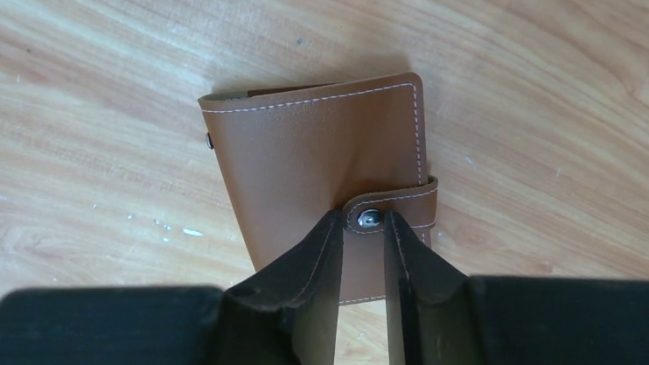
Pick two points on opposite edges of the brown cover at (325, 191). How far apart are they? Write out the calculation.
Real size ≈ 8.1 cm
Endpoints: (233, 205), (431, 177)
Size in pixels = √((431 - 233)² + (205 - 177)²) = 200 px
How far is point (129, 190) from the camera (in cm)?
15.9
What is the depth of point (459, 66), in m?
0.139
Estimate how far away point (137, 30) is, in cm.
12.7
